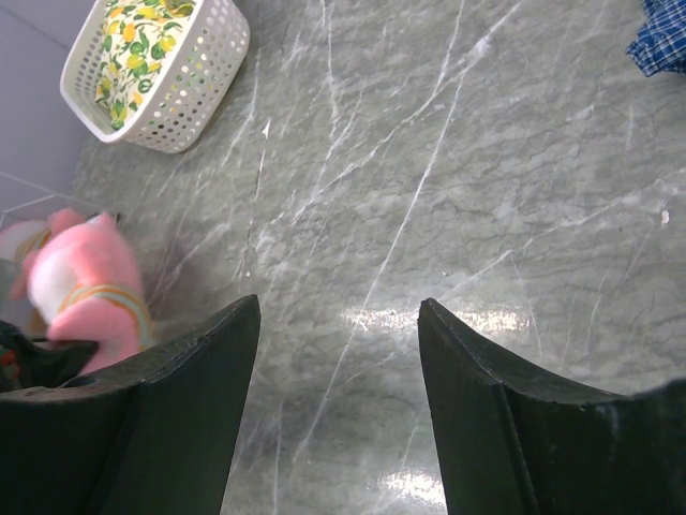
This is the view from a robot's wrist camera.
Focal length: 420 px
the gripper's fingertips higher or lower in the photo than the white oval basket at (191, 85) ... lower
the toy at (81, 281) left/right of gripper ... left
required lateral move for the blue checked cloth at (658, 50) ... right
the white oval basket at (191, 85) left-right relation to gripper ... left
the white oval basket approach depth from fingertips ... 14 inches
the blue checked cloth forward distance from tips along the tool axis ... 5 inches
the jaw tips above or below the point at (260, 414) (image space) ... above
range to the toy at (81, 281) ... 15 inches
